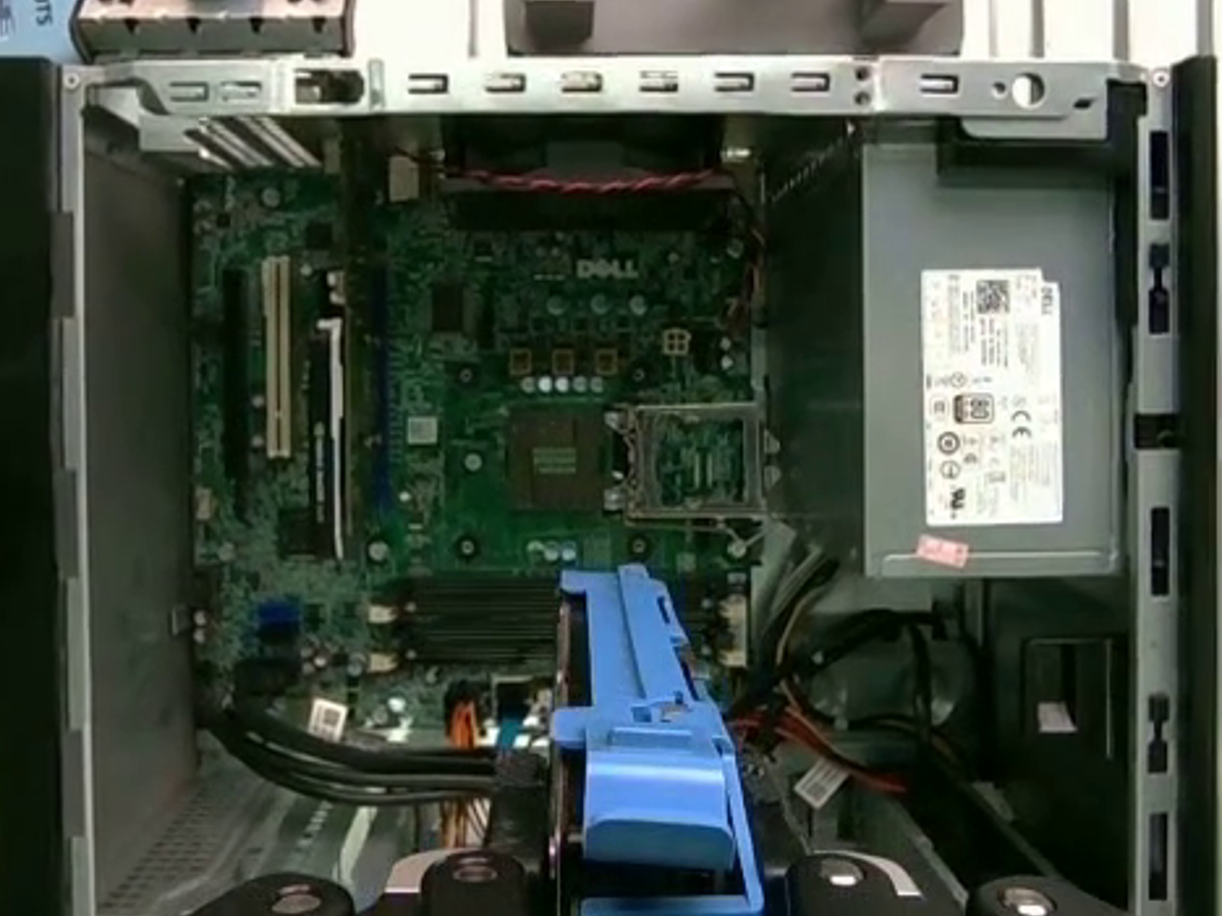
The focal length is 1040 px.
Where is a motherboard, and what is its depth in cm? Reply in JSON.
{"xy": [527, 430], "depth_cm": 45.2}
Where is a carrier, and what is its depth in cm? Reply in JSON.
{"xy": [642, 755], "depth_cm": 13.3}
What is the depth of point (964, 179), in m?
0.32
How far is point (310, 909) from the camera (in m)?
0.10
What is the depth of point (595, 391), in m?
0.45
